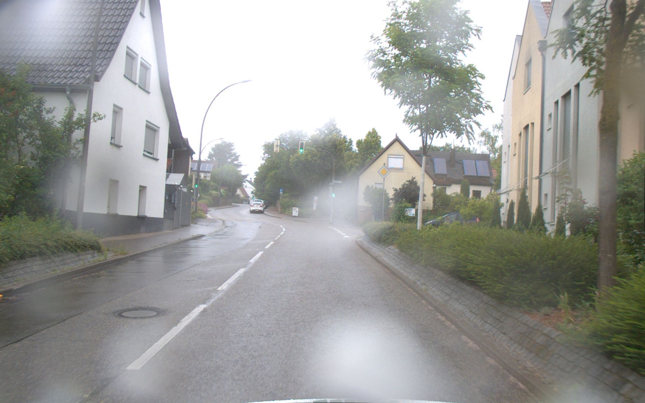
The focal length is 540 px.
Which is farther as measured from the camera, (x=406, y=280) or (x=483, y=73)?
(x=483, y=73)

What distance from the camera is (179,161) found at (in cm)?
3446

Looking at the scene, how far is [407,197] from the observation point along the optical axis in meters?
46.1

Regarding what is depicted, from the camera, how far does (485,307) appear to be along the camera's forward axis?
6891 mm

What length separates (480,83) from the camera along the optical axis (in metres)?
15.8

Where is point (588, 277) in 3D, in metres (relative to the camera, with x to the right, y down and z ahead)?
(3.01, 0.88, 6.27)

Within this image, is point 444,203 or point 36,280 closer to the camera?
point 36,280

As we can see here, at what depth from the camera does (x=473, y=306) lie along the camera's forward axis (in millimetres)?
7124

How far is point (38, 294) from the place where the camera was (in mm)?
10312

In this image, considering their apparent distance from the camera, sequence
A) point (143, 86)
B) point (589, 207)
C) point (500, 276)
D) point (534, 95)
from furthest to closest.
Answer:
1. point (534, 95)
2. point (143, 86)
3. point (589, 207)
4. point (500, 276)

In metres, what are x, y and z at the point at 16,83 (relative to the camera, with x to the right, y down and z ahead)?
(-8.45, -2.98, 14.71)

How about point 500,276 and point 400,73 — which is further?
point 400,73

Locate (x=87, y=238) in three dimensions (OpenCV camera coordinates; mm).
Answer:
(-5522, 891, 12448)

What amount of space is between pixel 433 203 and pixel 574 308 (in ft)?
146

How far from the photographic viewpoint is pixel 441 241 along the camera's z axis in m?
9.58

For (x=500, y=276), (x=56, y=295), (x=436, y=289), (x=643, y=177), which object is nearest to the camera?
(x=500, y=276)

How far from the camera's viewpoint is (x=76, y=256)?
1175 centimetres

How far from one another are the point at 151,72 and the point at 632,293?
19800 millimetres

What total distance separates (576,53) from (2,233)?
968cm

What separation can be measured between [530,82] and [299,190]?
52977mm

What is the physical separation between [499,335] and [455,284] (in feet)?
8.55

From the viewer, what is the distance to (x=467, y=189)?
48496 millimetres

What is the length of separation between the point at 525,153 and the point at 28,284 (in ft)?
66.1
